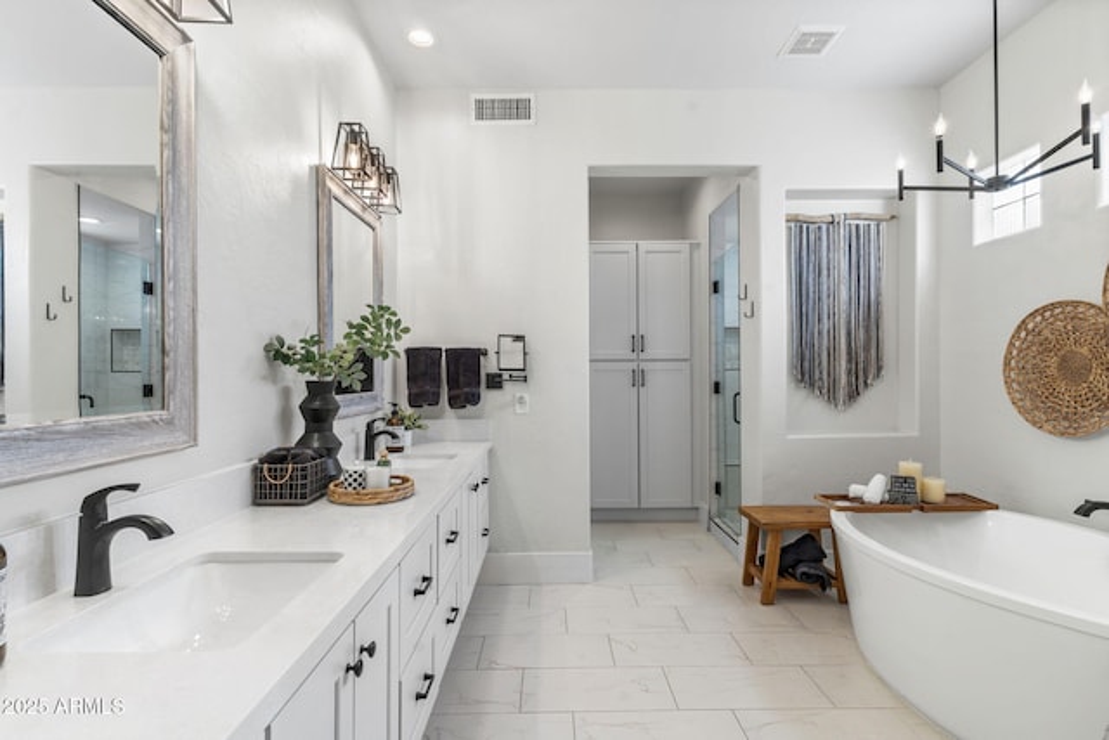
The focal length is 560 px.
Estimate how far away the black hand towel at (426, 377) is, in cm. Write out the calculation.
Edges: (423, 346), (423, 408)
True size ≈ 34.8 cm
Size in pixels = 408 - 346 = 62 px
Depth = focal length × true size / size in pixels = 560 × 34.8 / 62 = 314.3 cm
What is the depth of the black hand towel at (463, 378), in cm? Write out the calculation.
Edges: (463, 347), (463, 409)
True size ≈ 35.5 cm
Size in pixels = 409 - 347 = 62 px
Depth = focal length × true size / size in pixels = 560 × 35.5 / 62 = 320.6 cm
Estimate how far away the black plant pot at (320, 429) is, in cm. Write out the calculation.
Edges: (331, 380), (331, 479)
True size ≈ 32.9 cm
Size in pixels = 479 - 380 = 99 px
Depth = focal length × true size / size in pixels = 560 × 32.9 / 99 = 186.1 cm
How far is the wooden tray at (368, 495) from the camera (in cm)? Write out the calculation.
Edges: (326, 495), (415, 487)
True size ≈ 26.5 cm
Size in pixels = √((415 - 326)² + (495 - 487)²) = 89 px
Depth = focal length × true size / size in pixels = 560 × 26.5 / 89 = 166.7 cm
